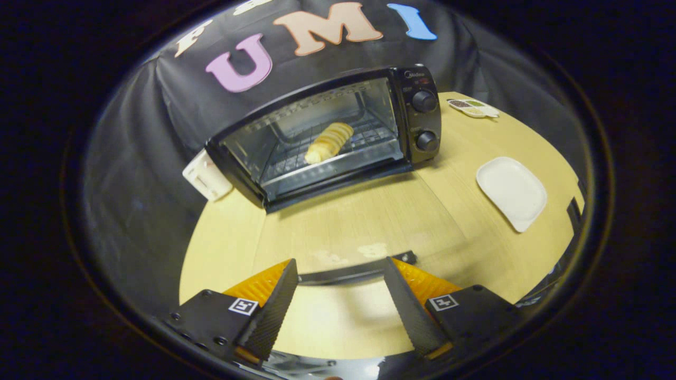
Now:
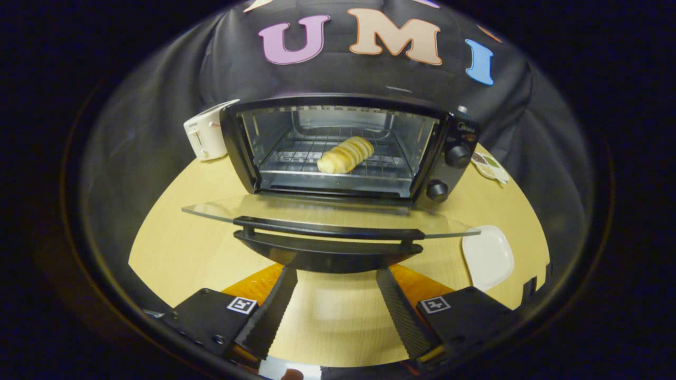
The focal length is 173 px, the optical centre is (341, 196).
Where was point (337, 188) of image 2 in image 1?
[336, 174]
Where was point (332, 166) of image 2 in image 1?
[318, 155]
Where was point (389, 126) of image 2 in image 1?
[363, 106]
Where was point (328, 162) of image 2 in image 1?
[313, 154]
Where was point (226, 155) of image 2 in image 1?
[232, 187]
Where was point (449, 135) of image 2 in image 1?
[404, 86]
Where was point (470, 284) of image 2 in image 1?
[507, 222]
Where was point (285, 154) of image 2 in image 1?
[280, 164]
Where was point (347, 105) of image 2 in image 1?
[304, 98]
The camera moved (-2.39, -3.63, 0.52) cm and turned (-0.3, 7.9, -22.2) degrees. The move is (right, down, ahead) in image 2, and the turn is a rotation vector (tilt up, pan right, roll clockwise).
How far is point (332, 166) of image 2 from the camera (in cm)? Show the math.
Same point in image 1: (318, 155)
Lens distortion: too large to triangulate
Estimated depth ≈ 24.0 cm
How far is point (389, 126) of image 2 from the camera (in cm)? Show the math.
Same point in image 1: (363, 106)
Lens distortion: too large to triangulate
Estimated depth ≈ 41.1 cm
